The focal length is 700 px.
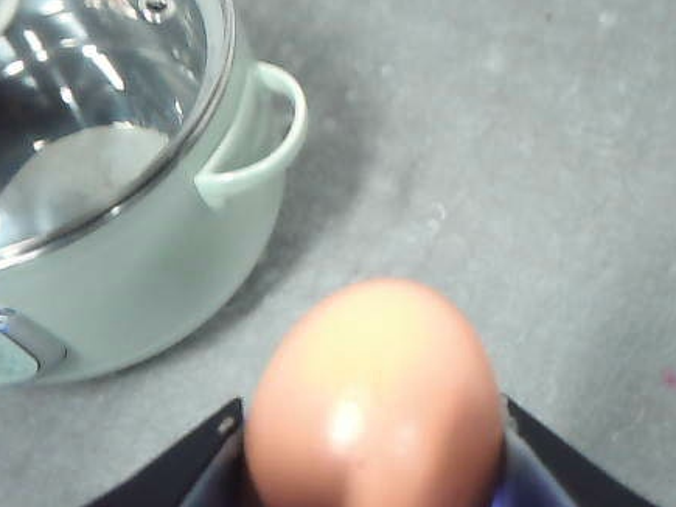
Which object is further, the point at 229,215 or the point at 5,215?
the point at 5,215

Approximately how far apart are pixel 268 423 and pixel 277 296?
1.043 ft

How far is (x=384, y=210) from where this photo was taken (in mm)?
442

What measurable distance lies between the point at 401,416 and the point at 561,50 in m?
0.454

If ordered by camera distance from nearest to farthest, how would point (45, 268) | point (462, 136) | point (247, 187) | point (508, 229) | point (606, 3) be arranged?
1. point (45, 268)
2. point (247, 187)
3. point (508, 229)
4. point (462, 136)
5. point (606, 3)

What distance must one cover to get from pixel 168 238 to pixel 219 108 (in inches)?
2.51

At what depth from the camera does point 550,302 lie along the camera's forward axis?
399 millimetres

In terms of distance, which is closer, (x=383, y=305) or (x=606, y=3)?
(x=383, y=305)

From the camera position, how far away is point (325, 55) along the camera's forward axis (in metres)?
0.514

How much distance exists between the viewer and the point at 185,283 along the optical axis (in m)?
0.354

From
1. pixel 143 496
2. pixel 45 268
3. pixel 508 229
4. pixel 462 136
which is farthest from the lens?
pixel 462 136

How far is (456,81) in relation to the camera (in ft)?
1.602

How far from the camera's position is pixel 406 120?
0.476 meters

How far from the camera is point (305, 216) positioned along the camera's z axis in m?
0.447

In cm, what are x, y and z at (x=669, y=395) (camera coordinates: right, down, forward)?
(17.6, 7.6, 36.4)

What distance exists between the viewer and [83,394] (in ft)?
1.320

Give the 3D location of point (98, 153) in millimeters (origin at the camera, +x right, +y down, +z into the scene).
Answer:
(-153, -64, 461)

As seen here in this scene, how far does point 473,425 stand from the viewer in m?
0.101

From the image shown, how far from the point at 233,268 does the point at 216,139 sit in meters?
0.084

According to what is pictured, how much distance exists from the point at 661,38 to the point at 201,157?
0.350 meters

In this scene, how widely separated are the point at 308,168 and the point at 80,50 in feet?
0.505

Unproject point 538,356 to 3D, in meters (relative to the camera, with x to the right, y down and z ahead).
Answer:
(0.111, 0.057, 0.383)

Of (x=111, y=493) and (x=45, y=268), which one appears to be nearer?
(x=111, y=493)
